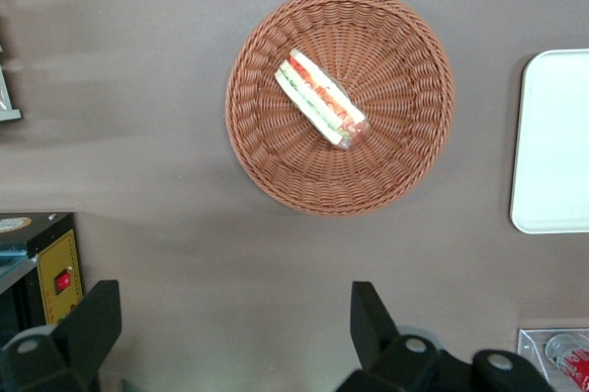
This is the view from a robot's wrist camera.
> tool tip to the sandwich, distance please
Tell me briefly.
The distance from the fingertips to the sandwich is 33.6 centimeters.
